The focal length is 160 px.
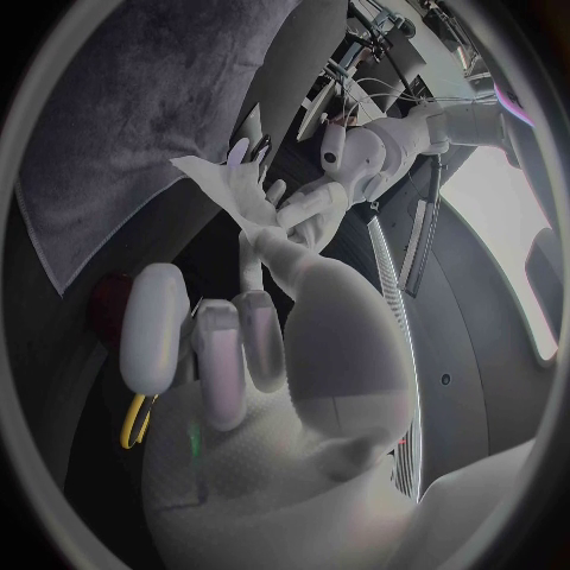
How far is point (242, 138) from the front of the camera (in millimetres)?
296

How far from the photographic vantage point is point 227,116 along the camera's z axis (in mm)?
201

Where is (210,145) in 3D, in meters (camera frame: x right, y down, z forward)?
(-0.118, -0.187, 0.213)

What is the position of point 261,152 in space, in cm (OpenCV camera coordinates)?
(-6.4, -35.4, 46.1)

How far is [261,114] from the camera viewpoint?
0.30 m

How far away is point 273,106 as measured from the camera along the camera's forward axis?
322mm

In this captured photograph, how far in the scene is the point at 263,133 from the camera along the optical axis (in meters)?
0.38

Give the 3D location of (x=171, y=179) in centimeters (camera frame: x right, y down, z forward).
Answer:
(-15.4, -11.9, 17.4)

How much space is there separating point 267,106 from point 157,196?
315mm

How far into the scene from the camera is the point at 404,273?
632 millimetres

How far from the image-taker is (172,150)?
0.473 feet

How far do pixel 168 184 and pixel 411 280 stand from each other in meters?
0.87

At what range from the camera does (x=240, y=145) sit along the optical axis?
0.31 metres

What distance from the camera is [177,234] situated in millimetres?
278

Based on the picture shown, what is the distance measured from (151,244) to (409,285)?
2.936ft
